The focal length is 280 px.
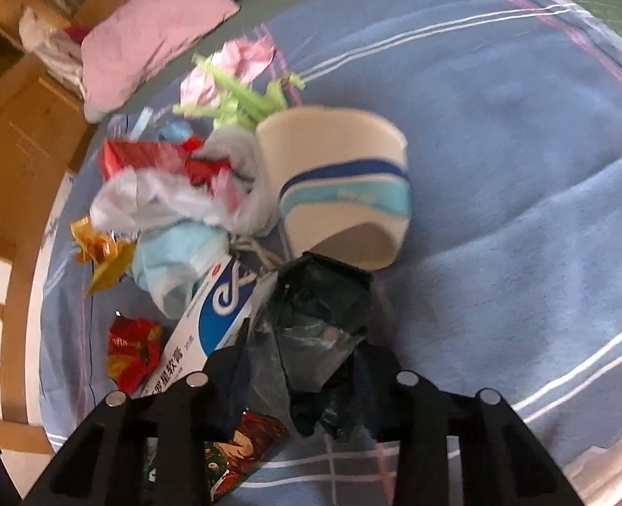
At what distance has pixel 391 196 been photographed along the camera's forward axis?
130mm

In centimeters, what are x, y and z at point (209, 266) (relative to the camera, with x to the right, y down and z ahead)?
(-6.5, 0.9, 17.4)

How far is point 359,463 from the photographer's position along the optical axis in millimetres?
112

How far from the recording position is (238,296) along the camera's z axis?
0.516 feet

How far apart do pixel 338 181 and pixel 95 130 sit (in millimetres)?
1019

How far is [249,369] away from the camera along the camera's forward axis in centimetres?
9.9

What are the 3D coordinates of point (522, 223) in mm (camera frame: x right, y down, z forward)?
(115, -16, 122)

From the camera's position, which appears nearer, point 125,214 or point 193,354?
point 125,214

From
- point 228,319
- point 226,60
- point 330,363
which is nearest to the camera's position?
point 330,363

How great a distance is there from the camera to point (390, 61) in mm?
207

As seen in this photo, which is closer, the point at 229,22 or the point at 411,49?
the point at 411,49

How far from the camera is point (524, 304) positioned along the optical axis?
109 millimetres

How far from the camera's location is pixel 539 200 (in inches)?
4.73

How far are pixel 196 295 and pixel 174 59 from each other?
0.70 m

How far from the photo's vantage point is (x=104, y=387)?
0.22m

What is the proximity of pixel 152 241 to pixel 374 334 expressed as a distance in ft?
0.50

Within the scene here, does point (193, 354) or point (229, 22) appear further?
point (229, 22)

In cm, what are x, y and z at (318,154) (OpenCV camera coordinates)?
(0.4, -4.9, 13.7)

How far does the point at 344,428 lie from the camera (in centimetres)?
10.0

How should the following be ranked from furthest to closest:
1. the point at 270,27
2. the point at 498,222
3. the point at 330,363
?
the point at 270,27, the point at 498,222, the point at 330,363

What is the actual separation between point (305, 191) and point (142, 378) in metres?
0.17

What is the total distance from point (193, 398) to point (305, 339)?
4.8 centimetres

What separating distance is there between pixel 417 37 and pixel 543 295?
0.844 ft
